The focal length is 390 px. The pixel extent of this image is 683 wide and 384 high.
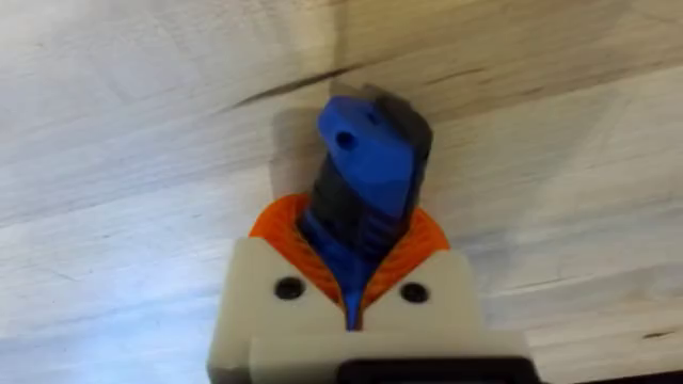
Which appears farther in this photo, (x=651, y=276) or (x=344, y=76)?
(x=651, y=276)

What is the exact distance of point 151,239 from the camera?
0.702 ft

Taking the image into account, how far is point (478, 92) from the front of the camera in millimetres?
161

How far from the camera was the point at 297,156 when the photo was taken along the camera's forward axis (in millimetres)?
180

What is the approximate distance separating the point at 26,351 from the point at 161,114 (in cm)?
25.4

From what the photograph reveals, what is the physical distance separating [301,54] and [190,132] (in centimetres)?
6.1

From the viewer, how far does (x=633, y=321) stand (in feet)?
0.946

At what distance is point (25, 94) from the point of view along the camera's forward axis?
0.156 metres

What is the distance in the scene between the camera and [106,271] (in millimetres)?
231

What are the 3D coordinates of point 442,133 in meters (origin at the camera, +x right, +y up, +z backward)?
(0.043, 0.023, -0.175)

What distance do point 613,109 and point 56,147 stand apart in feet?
0.802

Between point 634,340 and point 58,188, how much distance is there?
1.327 ft

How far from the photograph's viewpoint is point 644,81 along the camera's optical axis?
0.161m

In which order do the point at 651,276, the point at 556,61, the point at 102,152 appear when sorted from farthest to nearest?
the point at 651,276, the point at 102,152, the point at 556,61

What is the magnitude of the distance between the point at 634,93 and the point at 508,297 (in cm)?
15.0

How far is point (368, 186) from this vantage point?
0.163m

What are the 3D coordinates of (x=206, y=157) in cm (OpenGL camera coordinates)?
(-6.4, 1.3, -17.9)

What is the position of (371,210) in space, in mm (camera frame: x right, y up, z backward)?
(11, -10, -164)

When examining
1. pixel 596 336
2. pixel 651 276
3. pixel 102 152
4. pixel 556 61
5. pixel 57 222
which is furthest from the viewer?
pixel 596 336

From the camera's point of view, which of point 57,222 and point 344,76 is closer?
point 344,76

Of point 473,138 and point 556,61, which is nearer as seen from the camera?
point 556,61

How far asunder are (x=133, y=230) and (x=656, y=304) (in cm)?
34.3

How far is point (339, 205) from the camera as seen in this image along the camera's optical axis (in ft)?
0.546
